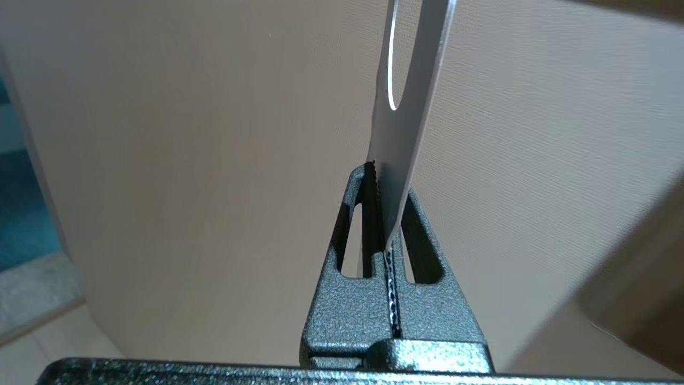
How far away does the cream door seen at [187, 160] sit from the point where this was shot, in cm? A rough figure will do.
37 centimeters
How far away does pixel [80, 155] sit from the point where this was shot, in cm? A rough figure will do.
54 centimeters
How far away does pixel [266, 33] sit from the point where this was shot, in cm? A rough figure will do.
25 centimeters
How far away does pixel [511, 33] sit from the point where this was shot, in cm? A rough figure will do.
17 centimeters
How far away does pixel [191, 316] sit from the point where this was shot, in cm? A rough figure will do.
52 centimeters
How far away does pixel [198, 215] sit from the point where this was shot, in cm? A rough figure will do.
40 centimeters
